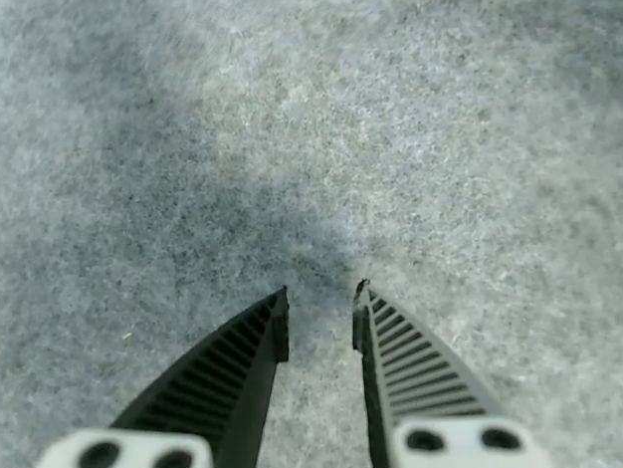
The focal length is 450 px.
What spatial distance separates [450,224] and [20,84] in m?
0.150

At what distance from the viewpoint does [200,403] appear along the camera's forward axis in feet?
0.284

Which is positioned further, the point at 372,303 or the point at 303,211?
the point at 303,211

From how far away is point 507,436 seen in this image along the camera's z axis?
73mm

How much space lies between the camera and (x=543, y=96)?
129mm

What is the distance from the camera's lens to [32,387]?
15.0cm

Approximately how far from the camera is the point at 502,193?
130 mm

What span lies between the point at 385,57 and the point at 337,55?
1.5cm

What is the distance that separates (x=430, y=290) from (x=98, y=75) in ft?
0.419

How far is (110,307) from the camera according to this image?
0.147 meters

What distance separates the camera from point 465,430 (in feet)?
0.239

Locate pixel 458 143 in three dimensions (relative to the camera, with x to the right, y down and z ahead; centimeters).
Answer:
(4.3, -2.6, 13.2)

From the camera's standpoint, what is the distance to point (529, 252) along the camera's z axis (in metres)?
0.129

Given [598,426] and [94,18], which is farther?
[94,18]

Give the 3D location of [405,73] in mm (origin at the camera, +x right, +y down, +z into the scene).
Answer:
(28, -48, 135)

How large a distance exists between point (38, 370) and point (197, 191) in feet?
0.264

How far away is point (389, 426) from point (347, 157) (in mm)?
82

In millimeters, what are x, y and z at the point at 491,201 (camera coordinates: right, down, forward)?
(52, -9, 130)

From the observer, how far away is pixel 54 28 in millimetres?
154
